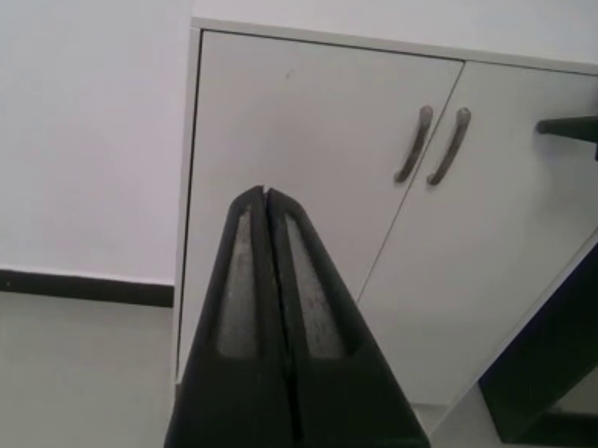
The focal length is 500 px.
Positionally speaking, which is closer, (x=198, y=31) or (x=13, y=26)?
(x=198, y=31)

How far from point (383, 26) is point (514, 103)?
0.475 feet

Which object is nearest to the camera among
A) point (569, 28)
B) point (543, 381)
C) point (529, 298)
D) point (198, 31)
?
point (198, 31)

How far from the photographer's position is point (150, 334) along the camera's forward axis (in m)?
0.999

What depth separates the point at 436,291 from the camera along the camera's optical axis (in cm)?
67.3

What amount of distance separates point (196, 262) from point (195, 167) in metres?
0.141

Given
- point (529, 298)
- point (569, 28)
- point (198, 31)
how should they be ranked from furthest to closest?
point (529, 298) → point (569, 28) → point (198, 31)

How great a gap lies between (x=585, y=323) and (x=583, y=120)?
471 mm

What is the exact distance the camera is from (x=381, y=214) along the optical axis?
1.874 feet

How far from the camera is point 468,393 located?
1.063m

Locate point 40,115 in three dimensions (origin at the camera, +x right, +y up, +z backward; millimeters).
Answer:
(-399, 169, -727)

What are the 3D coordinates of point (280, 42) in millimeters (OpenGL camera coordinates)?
(-16, 150, -416)

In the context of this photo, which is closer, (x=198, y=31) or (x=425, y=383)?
(x=198, y=31)

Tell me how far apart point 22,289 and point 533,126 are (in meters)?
0.953

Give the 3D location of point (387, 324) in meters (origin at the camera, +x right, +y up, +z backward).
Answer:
(0.118, -0.139, -0.715)

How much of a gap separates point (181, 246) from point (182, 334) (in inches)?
6.73

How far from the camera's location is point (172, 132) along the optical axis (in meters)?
0.755

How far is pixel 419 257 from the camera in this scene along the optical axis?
0.626 metres

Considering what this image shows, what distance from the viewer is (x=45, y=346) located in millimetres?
925

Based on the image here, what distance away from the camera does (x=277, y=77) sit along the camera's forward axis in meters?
0.436

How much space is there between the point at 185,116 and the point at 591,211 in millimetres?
455

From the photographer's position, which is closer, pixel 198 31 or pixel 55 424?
pixel 198 31

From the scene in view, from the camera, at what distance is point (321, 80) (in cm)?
44.6
